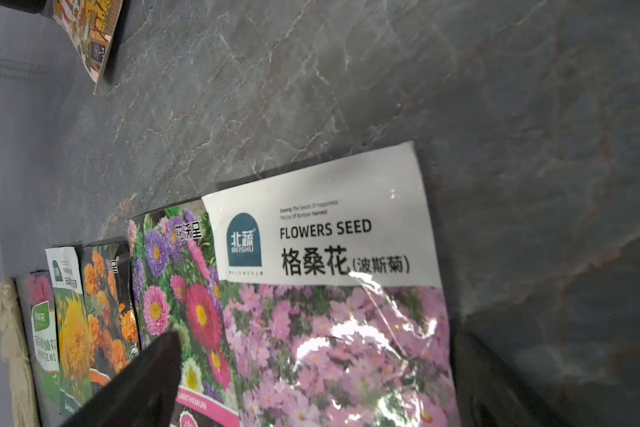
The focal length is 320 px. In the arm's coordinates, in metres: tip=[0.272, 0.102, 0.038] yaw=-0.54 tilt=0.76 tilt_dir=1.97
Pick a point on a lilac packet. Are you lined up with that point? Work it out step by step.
Lilac packet: pixel (339, 290)
Where the gripper would land if it went straight down: (357, 321)
Error right in the image ≈ -0.008 m
Error up in the image ≈ 0.009 m
Image right, in the arm's axes = (cos(yaw), sin(yaw)) = (cos(-0.54), sin(-0.54)) = (0.858, -0.514)
Image up, in the arm's axes = (-sin(yaw), cos(yaw)) = (0.514, 0.858)
Move = error right · image right + error up · image up = -0.008 · (0.858, -0.514) + 0.009 · (0.514, 0.858) = (-0.002, 0.012) m
Goal = tip + move = (0.272, 0.102) + (-0.002, 0.012) = (0.270, 0.114) m
Length of the move = √((-0.002)² + 0.012²) = 0.012 m
Lined up (within 0.02 m)? 0.012 < 0.02, so yes
